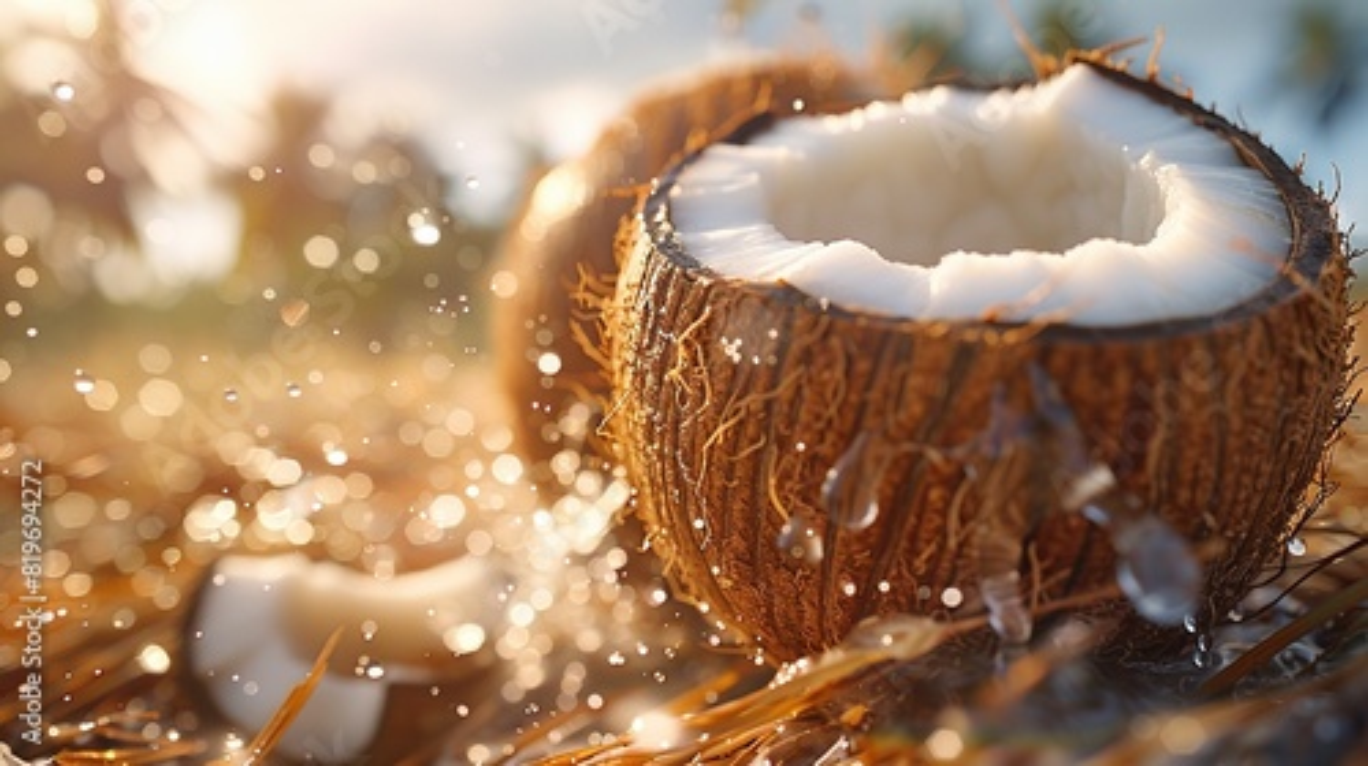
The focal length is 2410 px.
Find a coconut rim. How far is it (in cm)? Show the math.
Position in the image: (1246, 146)
Endpoints: (627, 222), (1333, 228)
Apparent size = √((1333 − 627)² + (228 − 222)²) = 706 px
Real size ≈ 11.2 cm
Distance = focal length × real size ÷ apparent size = 2410 × 11.2 ÷ 706 = 38.2 cm
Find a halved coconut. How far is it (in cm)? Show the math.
Position in the image: (975, 357)
Endpoints: (614, 411), (1342, 313)
Apparent size = √((1342 − 614)² + (411 − 313)²) = 735 px
Real size ≈ 11.3 cm
Distance = focal length × real size ÷ apparent size = 2410 × 11.3 ÷ 735 = 37.1 cm
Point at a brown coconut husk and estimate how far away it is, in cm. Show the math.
Position in the image: (937, 400)
Endpoints: (625, 455), (1342, 389)
Apparent size = √((1342 − 625)² + (455 − 389)²) = 720 px
Real size ≈ 11.0 cm
Distance = focal length × real size ÷ apparent size = 2410 × 11.0 ÷ 720 = 36.8 cm
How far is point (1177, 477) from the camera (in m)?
0.361
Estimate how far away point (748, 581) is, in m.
0.392
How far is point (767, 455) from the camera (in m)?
0.370
